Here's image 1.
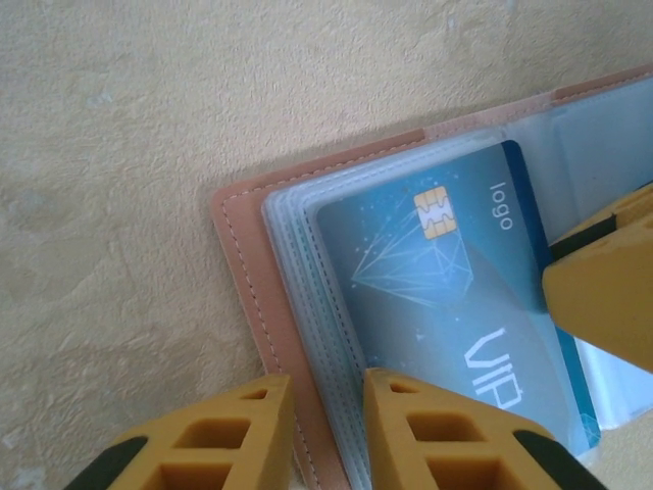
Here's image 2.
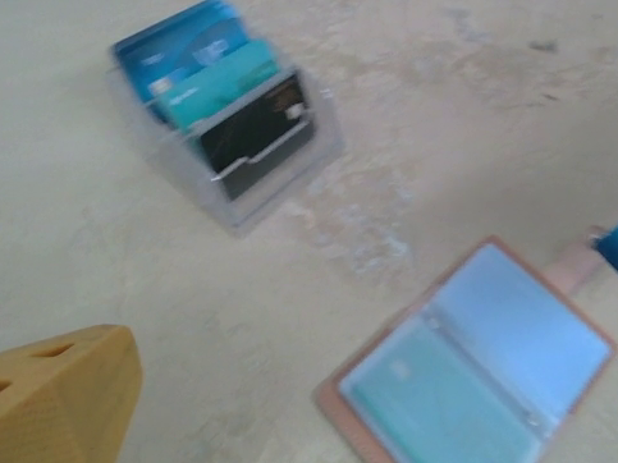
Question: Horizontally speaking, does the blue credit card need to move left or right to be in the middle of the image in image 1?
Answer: left

